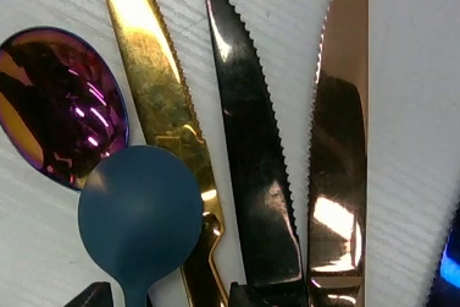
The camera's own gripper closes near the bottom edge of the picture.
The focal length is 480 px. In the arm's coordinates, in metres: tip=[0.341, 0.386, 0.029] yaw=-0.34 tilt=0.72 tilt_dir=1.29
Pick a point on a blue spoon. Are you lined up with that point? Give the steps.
Blue spoon: at (140, 203)
Going straight down, the gripper lands at: (171, 278)
Offset right in the picture ≈ -0.007 m
Offset up in the picture ≈ 0.027 m
Picture right, in the arm's axes = (cos(yaw), sin(yaw)) = (cos(-0.34), sin(-0.34)) = (0.943, -0.333)
Picture up, in the arm's axes = (-sin(yaw), cos(yaw)) = (0.333, 0.943)
Move = offset right · picture right + offset up · picture up = -0.007 · (0.943, -0.333) + 0.027 · (0.333, 0.943) = (0.002, 0.028) m
Goal = tip + move = (0.341, 0.386) + (0.002, 0.028) = (0.343, 0.414) m
Length of the move = √(0.002² + 0.028²) = 0.028 m
Lined up (within 0.02 m)? 0.028 ≥ 0.02, so no
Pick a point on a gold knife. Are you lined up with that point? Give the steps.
Gold knife: at (338, 133)
Going straight down, the gripper lands at: (171, 278)
Offset right in the picture ≈ 0.055 m
Offset up in the picture ≈ 0.048 m
Picture right, in the arm's axes = (cos(yaw), sin(yaw)) = (cos(-0.34), sin(-0.34)) = (0.943, -0.333)
Picture up, in the arm's axes = (-sin(yaw), cos(yaw)) = (0.333, 0.943)
Move = offset right · picture right + offset up · picture up = 0.055 · (0.943, -0.333) + 0.048 · (0.333, 0.943) = (0.068, 0.027) m
Goal = tip + move = (0.341, 0.386) + (0.068, 0.027) = (0.409, 0.413) m
Length of the move = √(0.068² + 0.027²) = 0.073 m
Lined up (within 0.02 m)? 0.073 ≥ 0.02, so no
